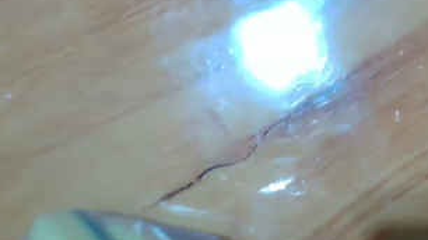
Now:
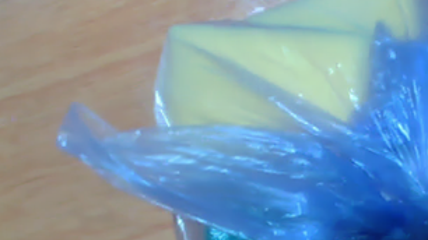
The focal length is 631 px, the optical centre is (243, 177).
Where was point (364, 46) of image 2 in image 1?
out of view
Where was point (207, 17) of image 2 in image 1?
out of view
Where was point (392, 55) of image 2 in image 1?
out of view
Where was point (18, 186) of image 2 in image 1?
[18, 79]
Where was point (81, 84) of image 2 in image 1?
out of view
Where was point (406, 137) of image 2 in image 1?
out of view
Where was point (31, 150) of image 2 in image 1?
[25, 43]
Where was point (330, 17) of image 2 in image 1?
out of view
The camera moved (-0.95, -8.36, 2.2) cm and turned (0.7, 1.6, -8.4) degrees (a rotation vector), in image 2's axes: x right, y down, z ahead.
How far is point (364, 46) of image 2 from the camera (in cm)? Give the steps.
Match in image 1: out of view, so can't triangulate
Estimated depth ≈ 24.5 cm
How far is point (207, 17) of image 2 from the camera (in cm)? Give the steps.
Match in image 1: out of view, so can't triangulate
Estimated depth ≈ 36.4 cm
